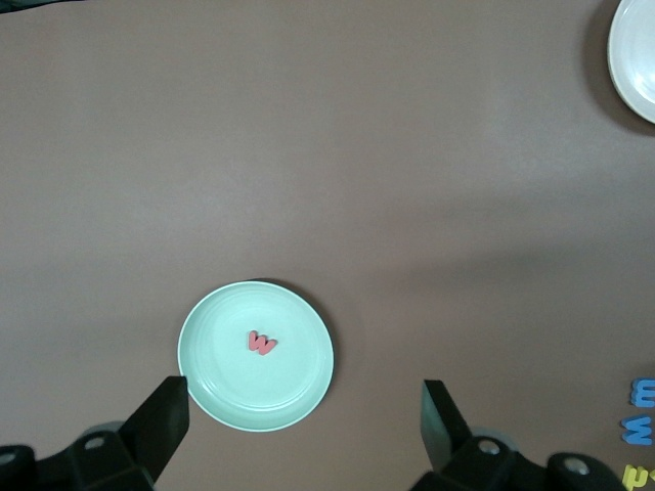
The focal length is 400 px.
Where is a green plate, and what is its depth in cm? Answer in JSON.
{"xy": [256, 357], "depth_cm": 52.3}
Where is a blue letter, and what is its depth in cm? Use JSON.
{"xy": [638, 429], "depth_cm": 51.0}
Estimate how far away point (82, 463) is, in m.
0.096
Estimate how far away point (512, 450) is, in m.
0.105
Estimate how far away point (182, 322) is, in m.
0.528
